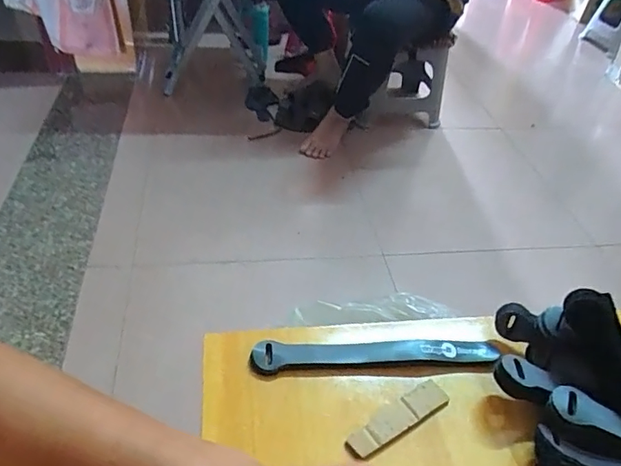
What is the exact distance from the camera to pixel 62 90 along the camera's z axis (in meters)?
1.826

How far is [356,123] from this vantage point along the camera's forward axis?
5.615ft

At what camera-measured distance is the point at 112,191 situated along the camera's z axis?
4.475ft

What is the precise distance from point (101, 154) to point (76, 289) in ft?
1.864

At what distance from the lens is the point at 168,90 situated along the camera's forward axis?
1.699 metres

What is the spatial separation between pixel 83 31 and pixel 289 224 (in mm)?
996

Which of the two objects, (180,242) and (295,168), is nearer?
(180,242)

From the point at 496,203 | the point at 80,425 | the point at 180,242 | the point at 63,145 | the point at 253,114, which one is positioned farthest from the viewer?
the point at 253,114

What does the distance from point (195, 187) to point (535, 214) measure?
1144 millimetres

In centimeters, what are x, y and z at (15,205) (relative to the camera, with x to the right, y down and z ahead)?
(-77.6, -7.3, 125.5)

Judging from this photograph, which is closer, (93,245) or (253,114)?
(93,245)

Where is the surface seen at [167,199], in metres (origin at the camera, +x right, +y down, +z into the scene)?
(-0.431, -0.100, 1.443)

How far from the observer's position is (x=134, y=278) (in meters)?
1.127

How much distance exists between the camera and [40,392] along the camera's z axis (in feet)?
0.917

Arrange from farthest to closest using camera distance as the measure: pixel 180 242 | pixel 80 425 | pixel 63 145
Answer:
1. pixel 63 145
2. pixel 180 242
3. pixel 80 425

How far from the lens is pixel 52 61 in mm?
1912

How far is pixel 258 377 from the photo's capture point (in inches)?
14.59

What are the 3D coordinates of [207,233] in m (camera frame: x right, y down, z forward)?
(-0.298, 0.001, 1.391)

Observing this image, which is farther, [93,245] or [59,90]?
[59,90]

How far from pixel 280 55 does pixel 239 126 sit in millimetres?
576

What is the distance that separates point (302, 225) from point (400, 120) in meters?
0.649

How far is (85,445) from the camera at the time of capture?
0.261 meters

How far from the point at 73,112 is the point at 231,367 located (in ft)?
5.623
